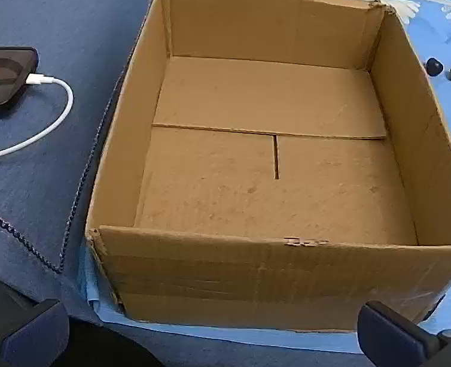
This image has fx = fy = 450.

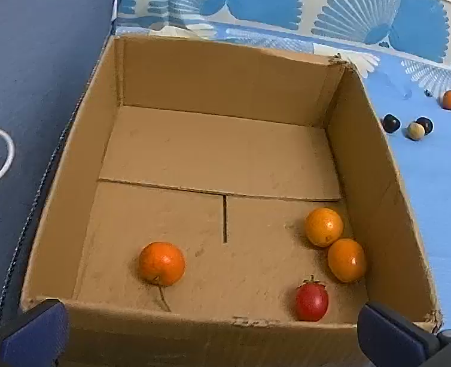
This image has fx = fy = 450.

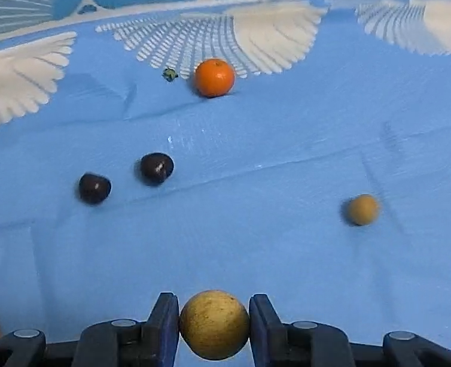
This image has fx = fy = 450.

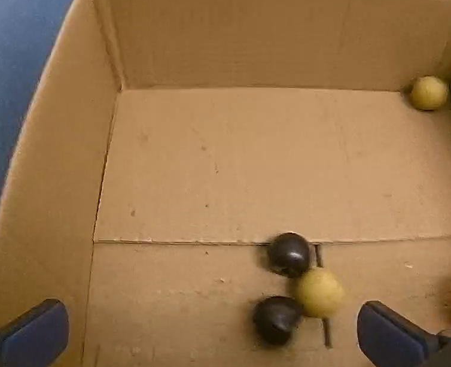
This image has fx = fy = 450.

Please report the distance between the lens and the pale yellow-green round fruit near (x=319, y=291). 22.9 centimeters
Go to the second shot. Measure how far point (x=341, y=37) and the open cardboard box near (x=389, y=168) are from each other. 45.5 centimeters
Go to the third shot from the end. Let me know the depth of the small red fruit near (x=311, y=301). 35.9 centimeters
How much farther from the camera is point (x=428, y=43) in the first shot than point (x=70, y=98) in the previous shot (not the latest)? 24.3 centimeters
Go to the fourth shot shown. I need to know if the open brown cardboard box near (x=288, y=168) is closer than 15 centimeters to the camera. No
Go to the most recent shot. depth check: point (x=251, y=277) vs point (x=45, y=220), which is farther Point (x=251, y=277)
